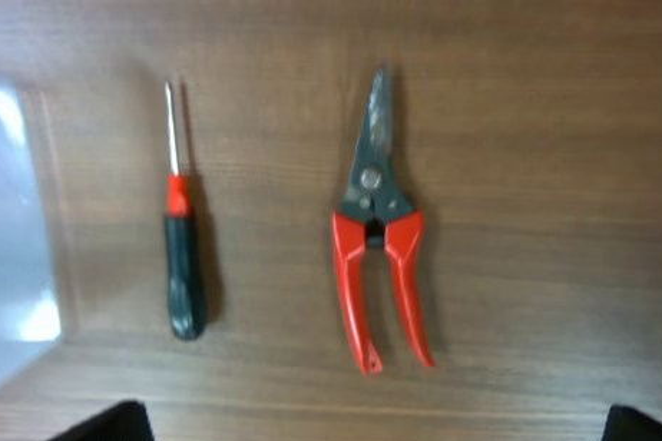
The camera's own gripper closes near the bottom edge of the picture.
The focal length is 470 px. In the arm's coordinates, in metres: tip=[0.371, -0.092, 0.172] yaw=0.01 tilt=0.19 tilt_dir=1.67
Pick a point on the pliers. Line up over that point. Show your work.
Pliers: pixel (377, 221)
Going straight down, the gripper lands at: (385, 249)
Gap right in the image ≈ -0.005 m
Gap up in the image ≈ 0.015 m
Image right, in the arm's axes = (cos(yaw), sin(yaw)) = (cos(0.01), sin(0.01)) = (1.000, 0.010)
Image up, in the arm's axes = (-sin(yaw), cos(yaw)) = (-0.010, 1.000)
Move = gap right × image right + gap up × image up = -0.005 × (1.000, 0.010) + 0.015 × (-0.010, 1.000) = (-0.005, 0.015) m
New position = tip + move = (0.371, -0.092) + (-0.005, 0.015) = (0.366, -0.077) m
Distance to move = √((-0.005)² + 0.015²) = 0.016 m
Already lined up (within 0.02 m)? 0.016 < 0.02, so yes
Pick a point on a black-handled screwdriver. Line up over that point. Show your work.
Black-handled screwdriver: pixel (186, 301)
Going straight down, the gripper lands at: (385, 249)
Gap right in the image ≈ -0.114 m
Gap up in the image ≈ -0.033 m
Image right, in the arm's axes = (cos(yaw), sin(yaw)) = (cos(0.01), sin(0.01)) = (1.000, 0.010)
Image up, in the arm's axes = (-sin(yaw), cos(yaw)) = (-0.010, 1.000)
Move = gap right × image right + gap up × image up = -0.114 × (1.000, 0.010) + (-0.033) × (-0.010, 1.000) = (-0.114, -0.034) m
New position = tip + move = (0.371, -0.092) + (-0.114, -0.034) = (0.257, -0.126) m
Distance to move = √((-0.114)² + (-0.034)²) = 0.119 m
Already lined up (within 0.02 m)? 0.119 ≥ 0.02, so no
